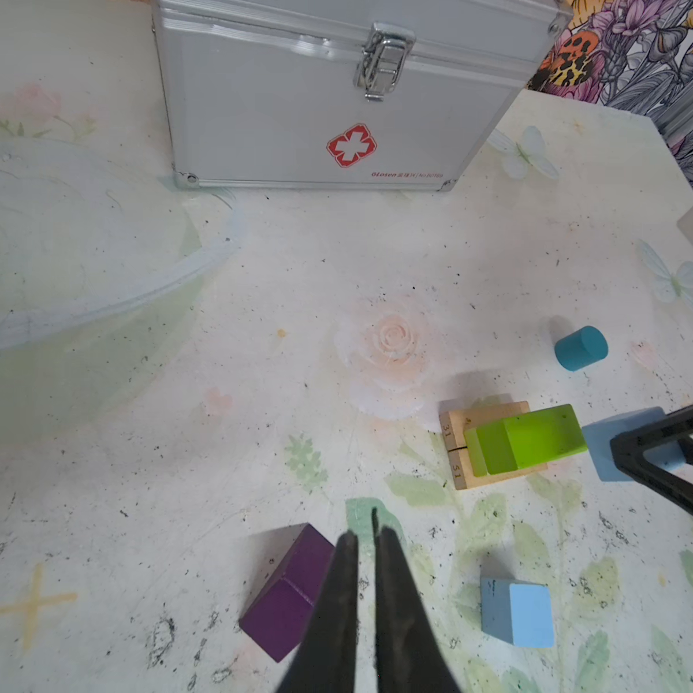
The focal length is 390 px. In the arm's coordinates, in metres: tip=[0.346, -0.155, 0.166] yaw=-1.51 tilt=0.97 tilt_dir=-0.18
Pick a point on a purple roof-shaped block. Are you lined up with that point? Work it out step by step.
Purple roof-shaped block: at (288, 591)
Spot straight below the gripper: (277, 552)
Error right in the image ≈ 0.003 m
Error up in the image ≈ -0.016 m
Image right, in the arm's axes = (cos(yaw), sin(yaw)) = (cos(-1.51), sin(-1.51)) = (0.061, -0.998)
Image up, in the arm's axes = (-sin(yaw), cos(yaw)) = (0.998, 0.061)
Move = error right * image right + error up * image up = 0.003 * (0.061, -0.998) + (-0.016) * (0.998, 0.061) = (-0.016, -0.004) m
Target = tip + move = (0.346, -0.155) + (-0.016, -0.004) = (0.330, -0.159) m
Distance to move = sqrt((-0.016)^2 + (-0.004)^2) = 0.016 m
Lined up (within 0.02 m)? 0.016 < 0.02, so yes
